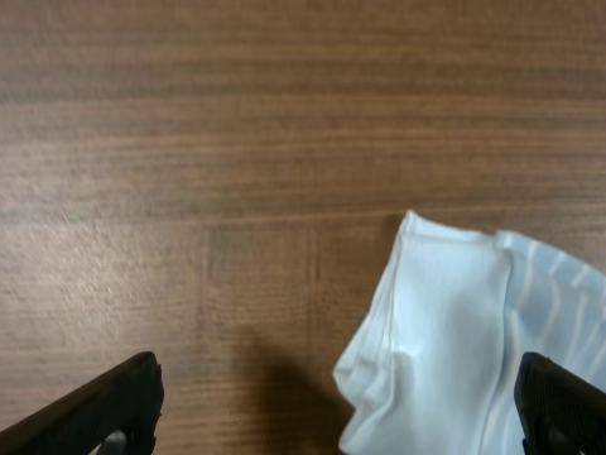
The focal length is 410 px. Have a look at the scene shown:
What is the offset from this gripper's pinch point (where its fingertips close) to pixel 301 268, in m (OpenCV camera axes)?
(-0.009, -0.020, 0.046)

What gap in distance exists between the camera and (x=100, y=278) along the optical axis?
140 millimetres

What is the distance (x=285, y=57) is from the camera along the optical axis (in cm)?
15.2

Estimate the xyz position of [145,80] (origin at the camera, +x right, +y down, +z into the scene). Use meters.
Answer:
(-0.055, -0.052, 0.150)

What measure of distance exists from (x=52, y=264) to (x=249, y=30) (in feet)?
0.345

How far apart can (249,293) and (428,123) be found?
0.089 meters

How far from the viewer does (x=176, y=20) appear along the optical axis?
6.03 inches

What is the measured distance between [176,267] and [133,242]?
0.054 ft

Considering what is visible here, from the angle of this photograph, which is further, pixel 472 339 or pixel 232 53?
pixel 232 53

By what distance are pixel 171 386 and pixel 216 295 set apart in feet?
0.104

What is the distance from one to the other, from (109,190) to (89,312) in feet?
0.133

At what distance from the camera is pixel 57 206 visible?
14.3 cm

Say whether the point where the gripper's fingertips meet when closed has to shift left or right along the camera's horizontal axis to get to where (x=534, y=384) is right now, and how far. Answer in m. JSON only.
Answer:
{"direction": "right", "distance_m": 0.041}

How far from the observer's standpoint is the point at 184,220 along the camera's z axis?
0.468 feet

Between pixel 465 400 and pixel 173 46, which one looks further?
pixel 173 46

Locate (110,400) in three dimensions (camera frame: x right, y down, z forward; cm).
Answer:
(-3.5, 3.2, 7.8)

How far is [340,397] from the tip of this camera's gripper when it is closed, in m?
0.046

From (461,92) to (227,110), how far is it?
8.7cm

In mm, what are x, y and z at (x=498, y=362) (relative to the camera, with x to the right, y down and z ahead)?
(64, 44, 128)

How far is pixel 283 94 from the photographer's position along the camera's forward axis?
150 mm

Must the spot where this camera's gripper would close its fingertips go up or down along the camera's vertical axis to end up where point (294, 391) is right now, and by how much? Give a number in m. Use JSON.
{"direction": "down", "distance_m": 0.020}

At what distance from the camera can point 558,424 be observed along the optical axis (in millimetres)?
73

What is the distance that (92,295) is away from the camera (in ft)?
0.456

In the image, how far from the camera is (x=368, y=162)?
5.77 inches
